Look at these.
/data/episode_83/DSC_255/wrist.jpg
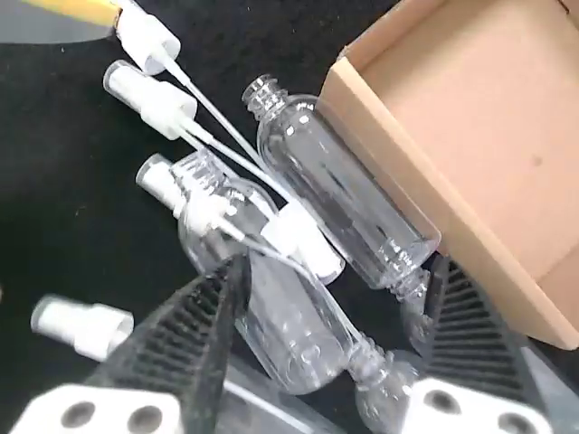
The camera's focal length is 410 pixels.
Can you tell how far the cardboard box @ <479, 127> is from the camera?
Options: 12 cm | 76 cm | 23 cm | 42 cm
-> 23 cm
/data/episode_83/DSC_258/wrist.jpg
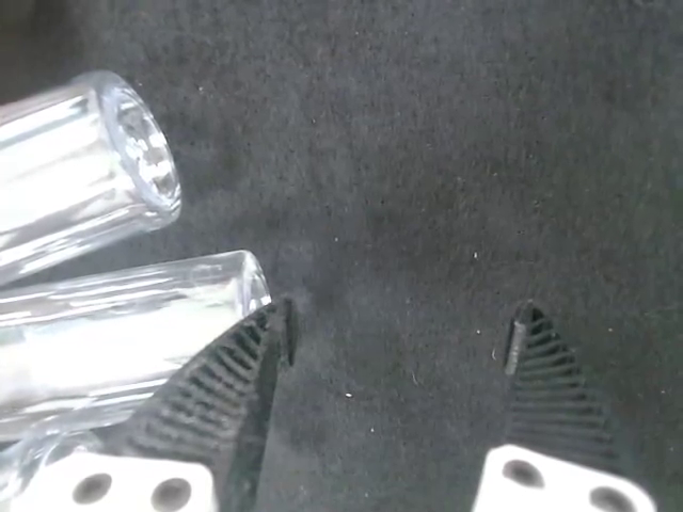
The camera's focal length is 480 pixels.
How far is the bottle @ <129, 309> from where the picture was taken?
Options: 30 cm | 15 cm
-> 15 cm
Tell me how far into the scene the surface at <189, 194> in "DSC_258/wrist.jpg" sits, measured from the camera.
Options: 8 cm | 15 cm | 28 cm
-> 15 cm
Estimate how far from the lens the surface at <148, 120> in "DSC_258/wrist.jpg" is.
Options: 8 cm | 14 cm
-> 14 cm
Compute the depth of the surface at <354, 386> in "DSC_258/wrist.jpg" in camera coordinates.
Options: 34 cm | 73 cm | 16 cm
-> 16 cm
